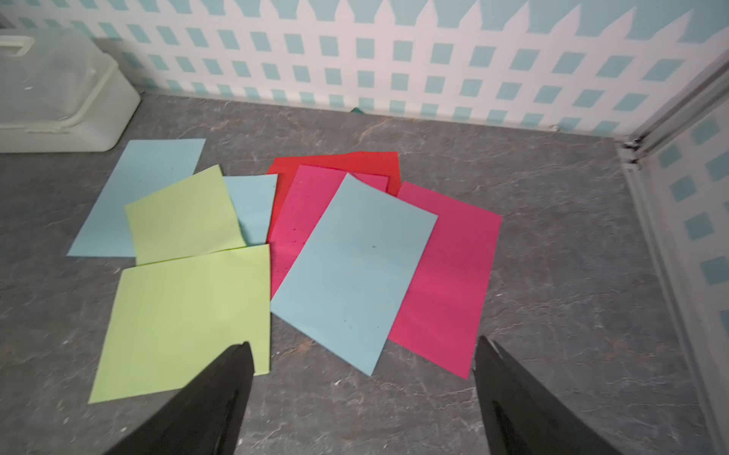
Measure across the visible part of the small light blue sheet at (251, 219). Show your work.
True size ≈ 11.5 cm
Edges: (250, 175), (253, 245)
Apparent size = √((253 - 250)² + (245 - 175)²) = 70 px
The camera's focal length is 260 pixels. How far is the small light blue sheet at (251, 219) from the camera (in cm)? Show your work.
Distance from the camera = focal length · true size / apparent size = 260 · 11.5 / 70 = 42.7 cm
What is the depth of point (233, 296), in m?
0.337
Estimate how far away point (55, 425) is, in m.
0.284
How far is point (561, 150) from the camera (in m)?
0.418
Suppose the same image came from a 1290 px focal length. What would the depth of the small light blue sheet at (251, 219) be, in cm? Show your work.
Distance from the camera = focal length · true size / apparent size = 1290 · 11.5 / 70 = 211.9 cm
